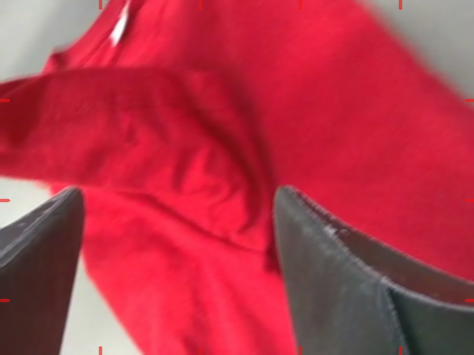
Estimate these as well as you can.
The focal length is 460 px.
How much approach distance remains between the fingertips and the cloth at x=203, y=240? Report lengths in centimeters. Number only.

4.3

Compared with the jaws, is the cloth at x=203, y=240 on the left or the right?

right

